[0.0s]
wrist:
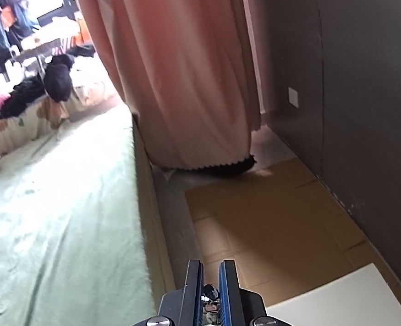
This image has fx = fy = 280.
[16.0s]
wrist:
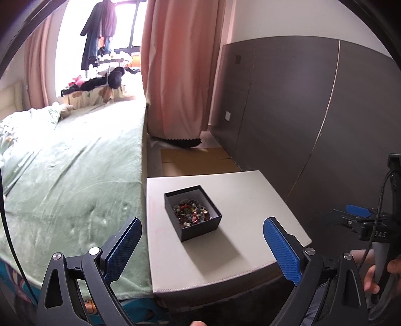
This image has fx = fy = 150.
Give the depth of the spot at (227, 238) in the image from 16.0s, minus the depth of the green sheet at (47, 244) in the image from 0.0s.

-40 centimetres

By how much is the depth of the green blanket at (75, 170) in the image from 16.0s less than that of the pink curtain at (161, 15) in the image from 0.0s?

75 centimetres

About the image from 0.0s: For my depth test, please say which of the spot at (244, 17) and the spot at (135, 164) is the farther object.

the spot at (244, 17)

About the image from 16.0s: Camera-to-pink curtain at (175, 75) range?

around 127 centimetres

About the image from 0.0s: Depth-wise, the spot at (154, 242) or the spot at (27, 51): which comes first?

the spot at (154, 242)

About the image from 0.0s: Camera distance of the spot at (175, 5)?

around 120 centimetres

